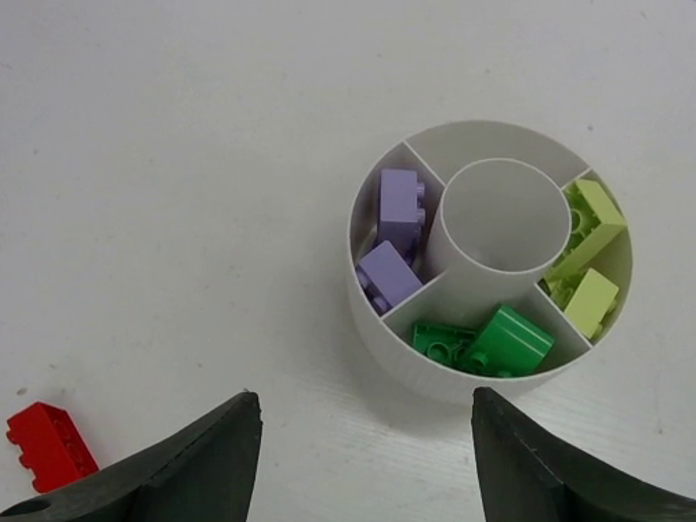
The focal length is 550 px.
Prompt: If the camera were rotated 180 degrees about its viewing axis, would the red brick seen at (51, 445) appear to the right of the gripper?
Response: yes

Prompt: From the camera's own point of view, is the red brick seen at (51, 445) toward its right or left?
Response: left

